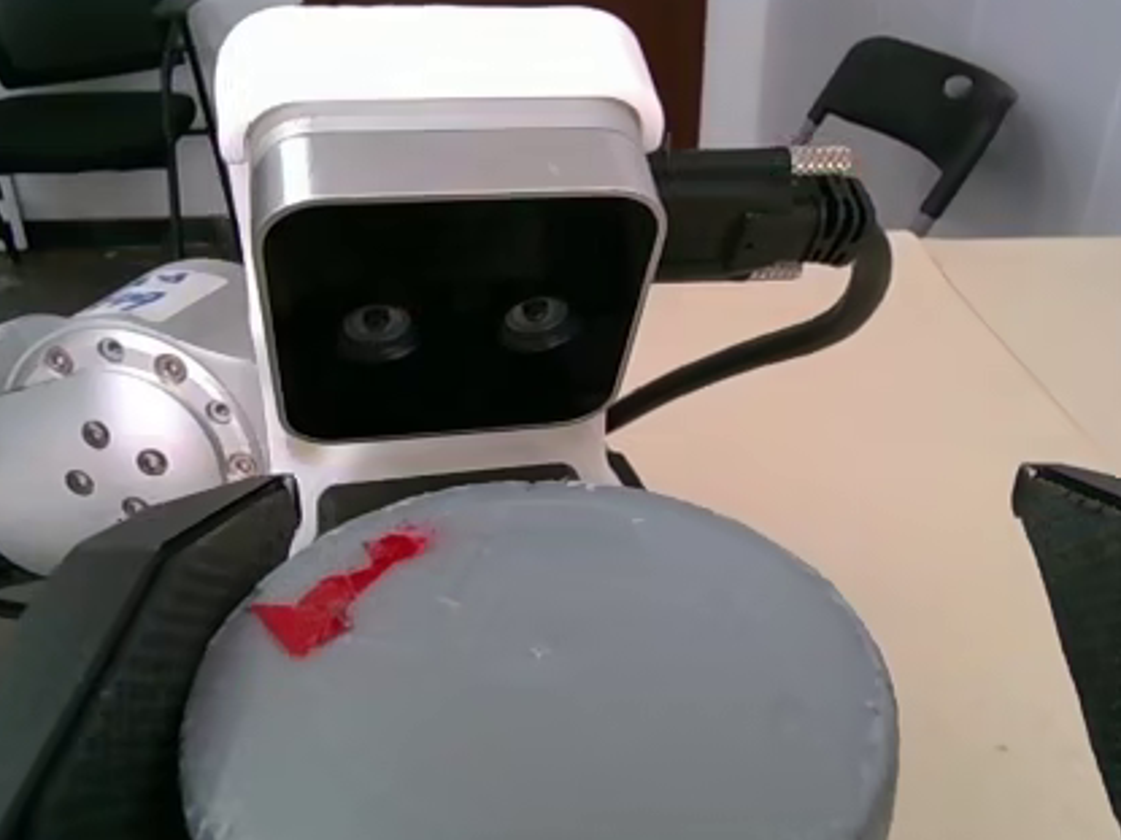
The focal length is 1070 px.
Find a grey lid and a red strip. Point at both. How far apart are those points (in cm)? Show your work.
Grey lid: pixel (557, 814), depth ≈ 6.3 cm
Red strip: pixel (306, 625), depth ≈ 7.6 cm
Gap across the image ≈ 2.0 cm
Depth gap = 7.6 - 6.3 = 1.3 cm
Total distance = √(gap across the image² + depth gap²) = √(2.0² + 1.3²) = 2.4 cm
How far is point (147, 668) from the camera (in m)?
0.07
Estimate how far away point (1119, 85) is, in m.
1.01
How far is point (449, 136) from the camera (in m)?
0.11
